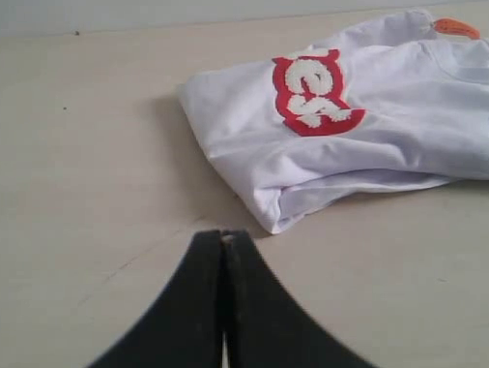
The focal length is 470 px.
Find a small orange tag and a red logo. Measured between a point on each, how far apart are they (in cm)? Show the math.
Small orange tag: at (444, 25), depth ≈ 50.7 cm
Red logo: at (308, 82), depth ≈ 45.8 cm
Difference across the image ≈ 16.5 cm
Depth difference = 50.7 − 45.8 = 4.9 cm
Total distance = √(difference across the image² + depth difference²) = √(16.5² + 4.9²) = 17.2 cm
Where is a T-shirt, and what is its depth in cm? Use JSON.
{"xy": [388, 107], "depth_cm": 43.2}
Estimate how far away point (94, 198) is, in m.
0.395
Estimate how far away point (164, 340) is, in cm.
7.1
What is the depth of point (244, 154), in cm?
37.7
